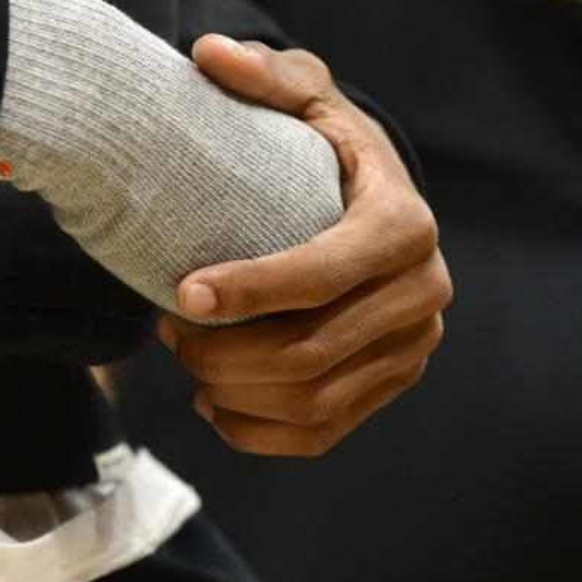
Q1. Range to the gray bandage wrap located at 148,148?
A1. About 952 millimeters

